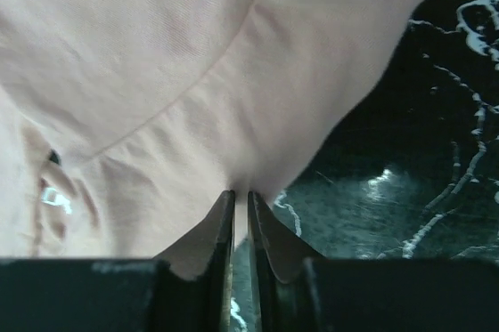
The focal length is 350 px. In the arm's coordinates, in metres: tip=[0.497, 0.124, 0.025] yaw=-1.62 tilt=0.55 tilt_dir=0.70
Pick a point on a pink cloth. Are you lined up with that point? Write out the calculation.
Pink cloth: pixel (185, 68)
Going straight down, the gripper lands at: (241, 196)
Error right in the picture ≈ -0.022 m
Error up in the picture ≈ 0.054 m
Picture right, in the arm's axes = (cos(yaw), sin(yaw)) = (cos(-1.62), sin(-1.62)) = (-0.049, -0.999)
Picture up, in the arm's axes = (-sin(yaw), cos(yaw)) = (0.999, -0.049)
Move = error right × picture right + error up × picture up = -0.022 × (-0.049, -0.999) + 0.054 × (0.999, -0.049) = (0.055, 0.019) m
Goal = tip + move = (0.497, 0.124) + (0.055, 0.019) = (0.552, 0.143) m
Distance to move = √(0.055² + 0.019²) = 0.058 m
Lined up (within 0.02 m)? 0.058 ≥ 0.02, so no
